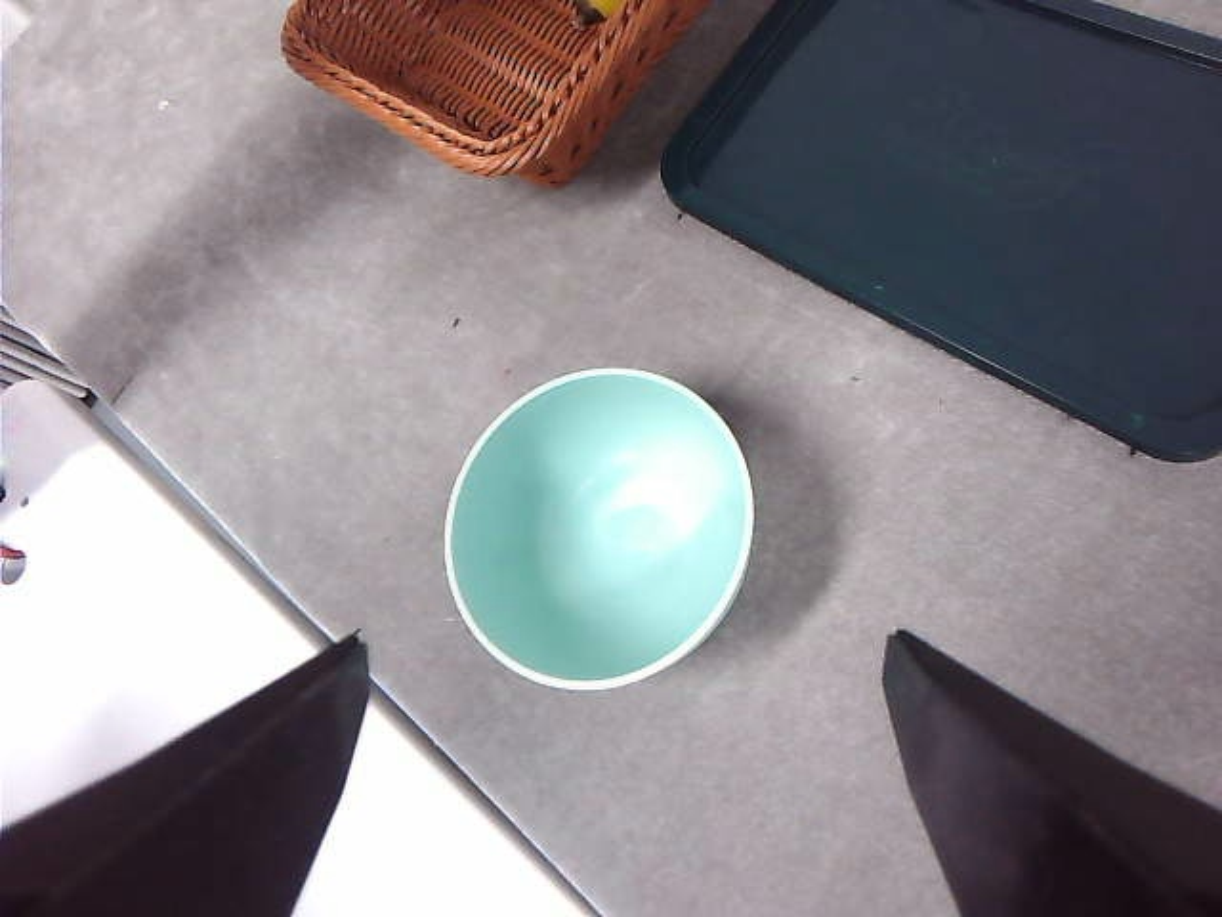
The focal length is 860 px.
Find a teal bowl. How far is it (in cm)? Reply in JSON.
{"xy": [598, 530], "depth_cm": 36.2}
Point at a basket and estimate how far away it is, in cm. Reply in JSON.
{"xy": [489, 69], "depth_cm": 46.4}
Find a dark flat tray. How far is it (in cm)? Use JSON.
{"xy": [976, 190], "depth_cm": 36.0}
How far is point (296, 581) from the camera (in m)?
0.41
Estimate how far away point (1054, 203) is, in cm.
34.7
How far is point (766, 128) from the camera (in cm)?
40.2
